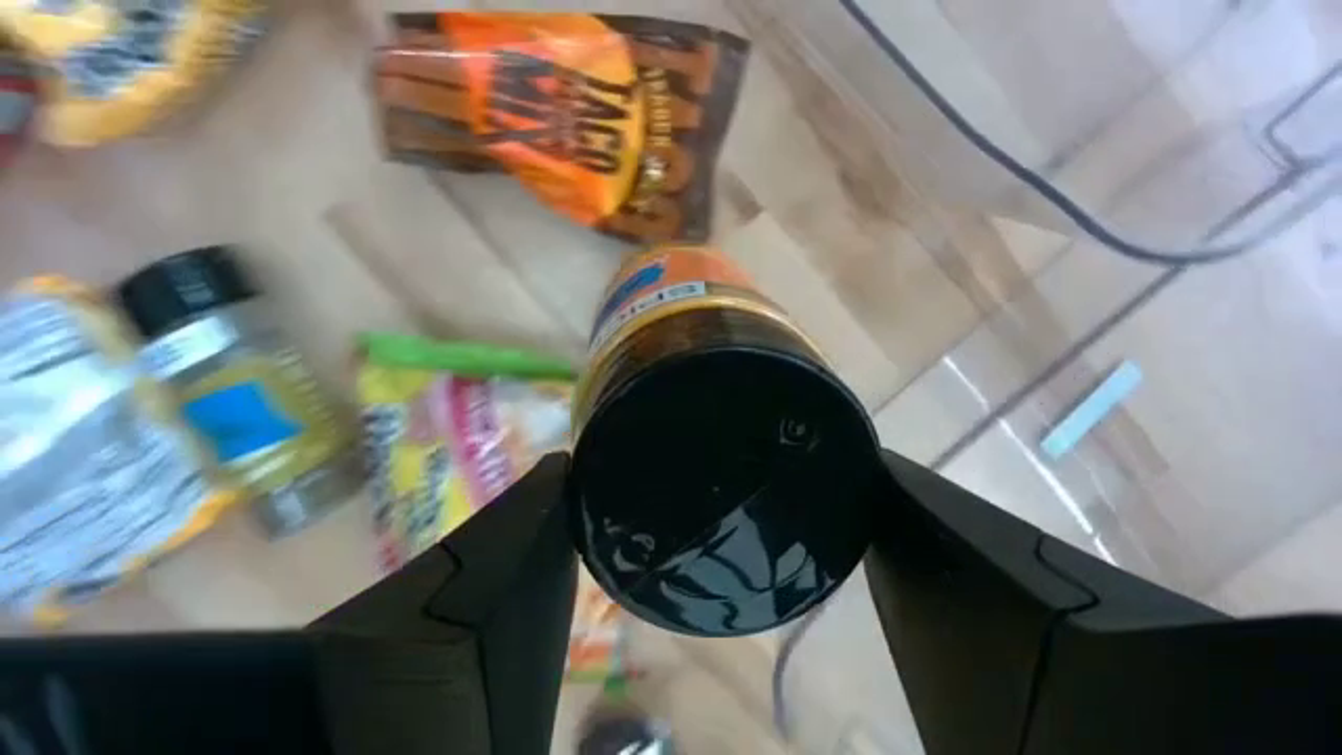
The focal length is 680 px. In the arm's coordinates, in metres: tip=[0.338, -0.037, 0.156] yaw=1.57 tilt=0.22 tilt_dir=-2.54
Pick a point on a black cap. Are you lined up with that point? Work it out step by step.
Black cap: at (724, 493)
Where the gripper would land: (732, 492)
Gap right in the image ≈ -0.001 m
Gap up in the image ≈ 0.005 m
Image right, in the arm's axes = (cos(yaw), sin(yaw)) = (cos(1.57), sin(1.57)) = (0.001, 1.000)
Image up, in the arm's axes = (-sin(yaw), cos(yaw)) = (-1.000, 0.001)
Move = gap right * image right + gap up * image up = -0.001 * (0.001, 1.000) + 0.005 * (-1.000, 0.001) = (-0.005, -0.001) m
Target = tip + move = (0.338, -0.037) + (-0.005, -0.001) = (0.333, -0.038) m
Distance to move = sqrt((-0.005)^2 + (-0.001)^2) = 0.005 m
Lined up (within 0.02 m)? 0.005 < 0.02, so yes
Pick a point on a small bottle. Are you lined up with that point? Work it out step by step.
Small bottle: at (682, 305)
Where the gripper would land: (732, 492)
Gap right in the image ≈ -0.009 m
Gap up in the image ≈ 0.029 m
Image right, in the arm's axes = (cos(yaw), sin(yaw)) = (cos(1.57), sin(1.57)) = (0.001, 1.000)
Image up, in the arm's axes = (-sin(yaw), cos(yaw)) = (-1.000, 0.001)
Move = gap right * image right + gap up * image up = -0.009 * (0.001, 1.000) + 0.029 * (-1.000, 0.001) = (-0.029, -0.009) m
Target = tip + move = (0.338, -0.037) + (-0.029, -0.009) = (0.309, -0.046) m
Distance to move = sqrt((-0.029)^2 + (-0.009)^2) = 0.030 m
Lined up (within 0.02 m)? 0.030 >= 0.02, so no
